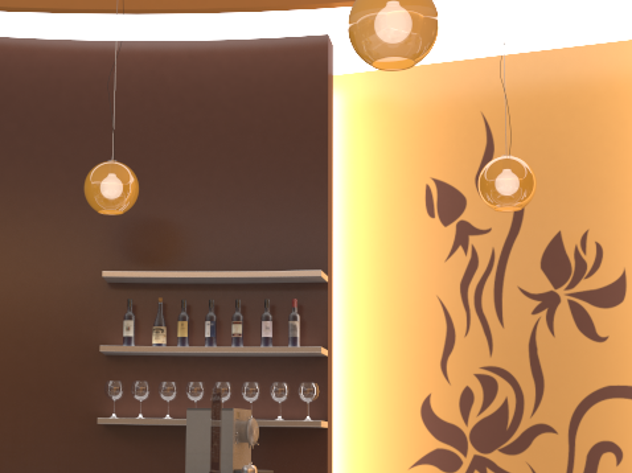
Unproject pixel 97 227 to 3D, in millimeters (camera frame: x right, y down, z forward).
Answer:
(-1357, -54, 7193)

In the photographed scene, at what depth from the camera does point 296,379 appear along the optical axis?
6994 millimetres

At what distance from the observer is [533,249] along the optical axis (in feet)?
24.6

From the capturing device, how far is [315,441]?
6.91 metres

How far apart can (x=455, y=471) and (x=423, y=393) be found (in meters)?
0.52

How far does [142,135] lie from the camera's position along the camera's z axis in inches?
288

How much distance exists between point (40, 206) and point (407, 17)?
13.0 ft

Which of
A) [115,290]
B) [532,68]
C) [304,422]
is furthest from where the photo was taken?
[532,68]

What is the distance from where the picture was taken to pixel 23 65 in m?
7.31

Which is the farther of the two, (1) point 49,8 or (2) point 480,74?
(2) point 480,74

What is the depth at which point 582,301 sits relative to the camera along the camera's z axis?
733 centimetres

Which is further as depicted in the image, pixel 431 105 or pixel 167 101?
pixel 431 105

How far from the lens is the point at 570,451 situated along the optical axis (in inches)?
283

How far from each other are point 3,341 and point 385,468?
8.38 ft

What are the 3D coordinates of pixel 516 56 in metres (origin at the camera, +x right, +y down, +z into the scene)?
(1.29, -1.17, 7.74)

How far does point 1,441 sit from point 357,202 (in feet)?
9.20

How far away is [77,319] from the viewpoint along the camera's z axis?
23.2 feet

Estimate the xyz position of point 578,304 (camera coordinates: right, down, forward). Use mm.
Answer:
(1599, 419, 7332)

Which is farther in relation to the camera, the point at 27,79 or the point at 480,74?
the point at 480,74

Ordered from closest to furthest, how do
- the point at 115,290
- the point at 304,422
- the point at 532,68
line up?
the point at 304,422
the point at 115,290
the point at 532,68

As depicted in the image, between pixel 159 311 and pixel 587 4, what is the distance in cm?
313

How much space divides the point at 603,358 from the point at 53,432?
335cm

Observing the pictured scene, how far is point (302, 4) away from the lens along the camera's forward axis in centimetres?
701
